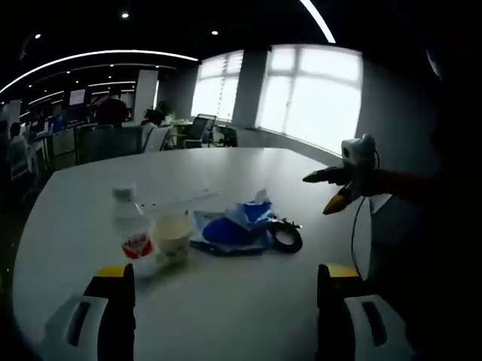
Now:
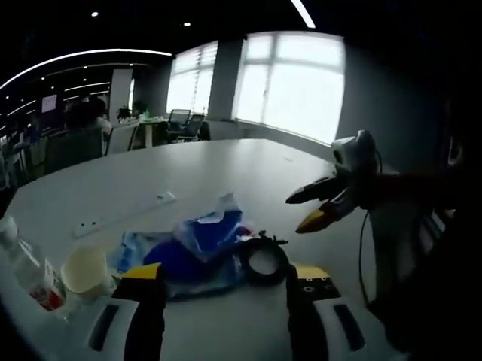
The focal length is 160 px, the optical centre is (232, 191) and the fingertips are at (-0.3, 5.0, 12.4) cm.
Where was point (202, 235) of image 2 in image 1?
[249, 212]
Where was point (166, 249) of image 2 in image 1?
[219, 224]
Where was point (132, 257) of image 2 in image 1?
[194, 227]
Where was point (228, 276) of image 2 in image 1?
[263, 241]
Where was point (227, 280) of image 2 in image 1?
[263, 244]
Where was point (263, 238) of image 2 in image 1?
[284, 222]
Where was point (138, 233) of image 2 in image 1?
[199, 212]
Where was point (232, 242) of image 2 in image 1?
[266, 221]
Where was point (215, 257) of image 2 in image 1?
[256, 228]
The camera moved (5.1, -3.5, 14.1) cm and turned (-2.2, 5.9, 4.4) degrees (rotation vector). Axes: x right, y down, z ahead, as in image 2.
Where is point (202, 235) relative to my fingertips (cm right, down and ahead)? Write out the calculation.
In image 1: (249, 212)
Lens distortion: small
With the camera's turn undone = (249, 212) rotated by (2.2, -5.9, -4.4) degrees = (234, 205)
Shift in x = 234 − 202 = 32 px
Pixels from centre = 234 − 232 = 2 px
Depth = (focal length × move right − pixels from centre × move ahead) ÷ shift = (160 × 5.1 − 2 × 14.1) ÷ 32 = (816 − 28.2) ÷ 32 = 787.8 ÷ 32 = 24.6 cm
Right of the camera ≈ -4.8 cm
Down from the camera ≈ 7.1 cm
Offset = (right, down, depth) − fingertips = (-4.8, 7.1, 24.6) − (-0.3, 5.0, 12.4) = (-4.5, 2.1, 12.2) cm
Would closing now pinch that exact spot? no
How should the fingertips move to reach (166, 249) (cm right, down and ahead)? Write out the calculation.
In image 1: (219, 224)
Lens distortion: too large to triangulate
Estimated depth ≈ 25.0 cm
Right of the camera ≈ -11.7 cm
Down from the camera ≈ 10.1 cm
Offset = (right, down, depth) − fingertips = (-11.7, 10.1, 25.0) − (-0.3, 5.0, 12.4) = (-11.4, 5.1, 12.6) cm
Would closing now pinch that exact spot? no
